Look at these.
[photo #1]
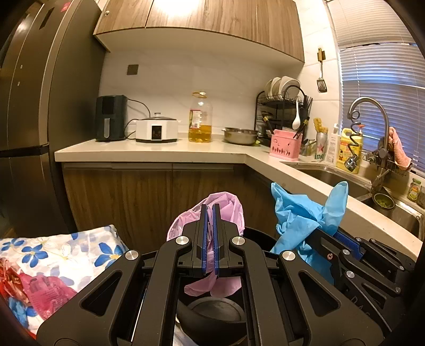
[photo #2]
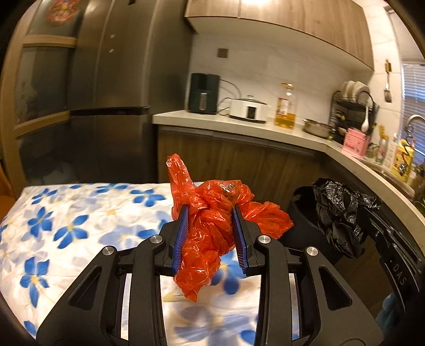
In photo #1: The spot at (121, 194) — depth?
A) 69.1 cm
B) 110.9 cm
A) 69.1 cm
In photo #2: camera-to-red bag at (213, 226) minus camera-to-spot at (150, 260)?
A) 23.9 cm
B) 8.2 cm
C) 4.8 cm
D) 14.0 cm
C) 4.8 cm
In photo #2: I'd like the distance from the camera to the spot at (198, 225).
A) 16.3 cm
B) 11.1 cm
B) 11.1 cm
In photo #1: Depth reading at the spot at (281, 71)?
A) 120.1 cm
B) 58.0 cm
A) 120.1 cm
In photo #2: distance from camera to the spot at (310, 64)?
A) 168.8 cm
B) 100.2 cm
B) 100.2 cm
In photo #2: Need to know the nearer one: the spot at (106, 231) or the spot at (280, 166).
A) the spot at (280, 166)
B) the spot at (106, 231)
B) the spot at (106, 231)
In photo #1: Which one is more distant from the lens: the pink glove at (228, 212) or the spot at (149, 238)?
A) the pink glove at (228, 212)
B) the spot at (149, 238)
B) the spot at (149, 238)
